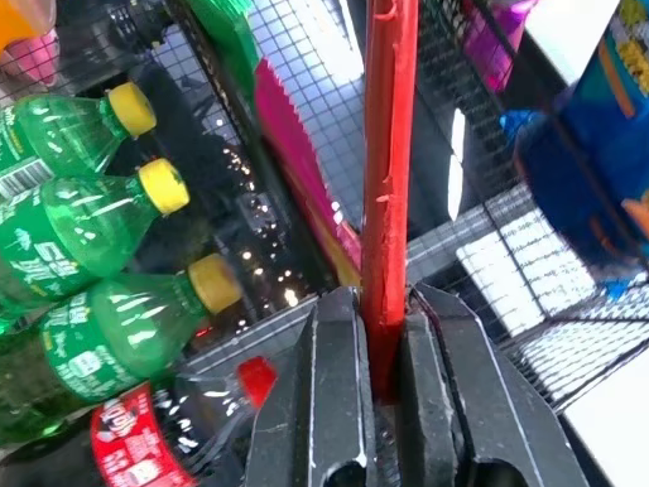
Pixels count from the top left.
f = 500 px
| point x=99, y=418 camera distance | 0.24 metres |
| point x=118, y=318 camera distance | 0.25 metres |
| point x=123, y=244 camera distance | 0.27 metres |
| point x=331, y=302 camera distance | 0.08 metres |
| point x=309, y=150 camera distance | 0.14 metres |
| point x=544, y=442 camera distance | 0.06 metres |
